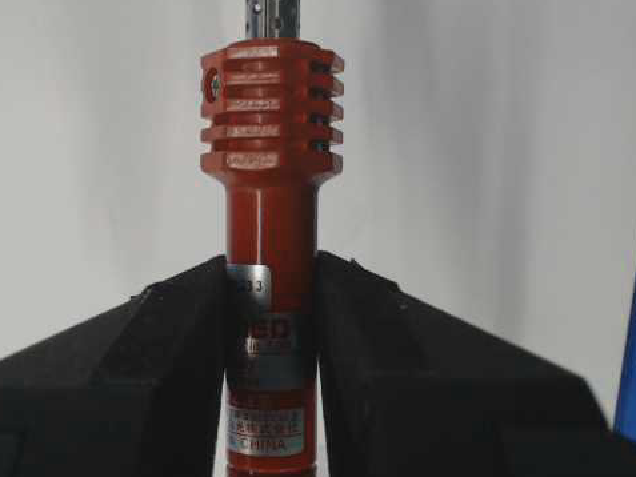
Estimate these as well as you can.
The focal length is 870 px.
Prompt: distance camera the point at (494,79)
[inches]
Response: Approx. 9.1 inches.

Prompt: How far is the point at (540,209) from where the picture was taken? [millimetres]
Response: Approx. 247 millimetres.

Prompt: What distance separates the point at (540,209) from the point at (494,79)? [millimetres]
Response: Approx. 41 millimetres.

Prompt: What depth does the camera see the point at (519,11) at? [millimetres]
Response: Approx. 225 millimetres.

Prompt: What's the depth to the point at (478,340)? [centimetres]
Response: Approx. 10.3 centimetres.

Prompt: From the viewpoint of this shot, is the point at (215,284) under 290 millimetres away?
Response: Yes.

